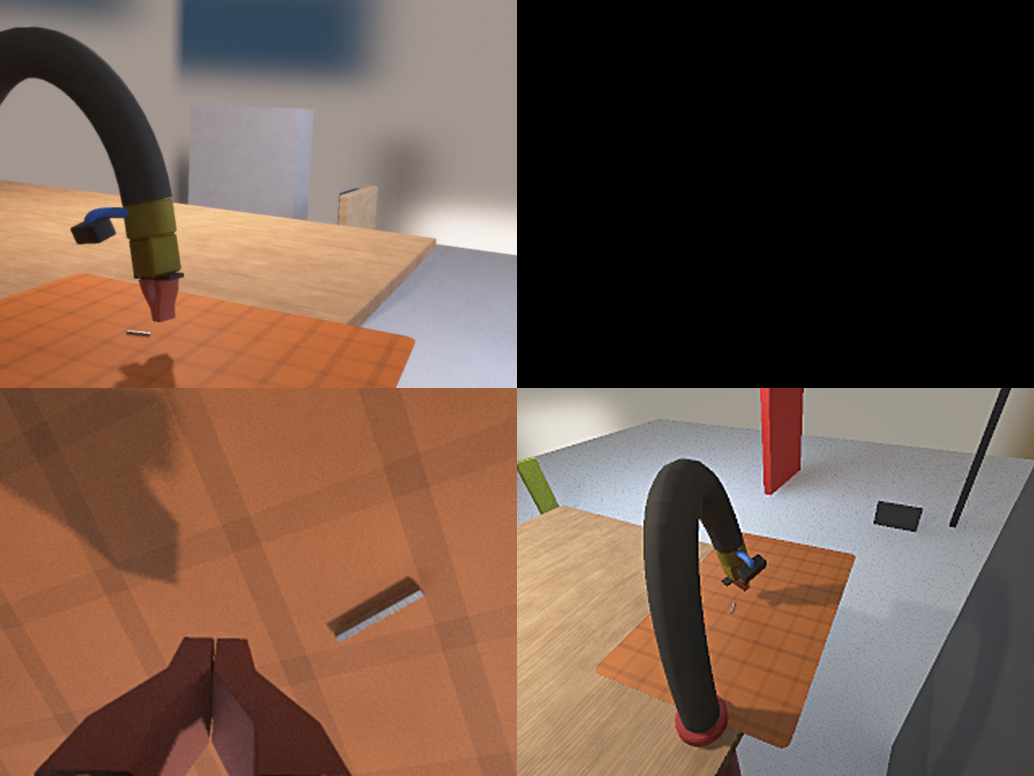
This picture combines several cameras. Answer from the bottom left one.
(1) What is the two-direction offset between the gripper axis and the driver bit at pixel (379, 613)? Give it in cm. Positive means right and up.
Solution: (5.4, 1.1)
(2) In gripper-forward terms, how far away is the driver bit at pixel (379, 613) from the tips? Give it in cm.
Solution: 1.8
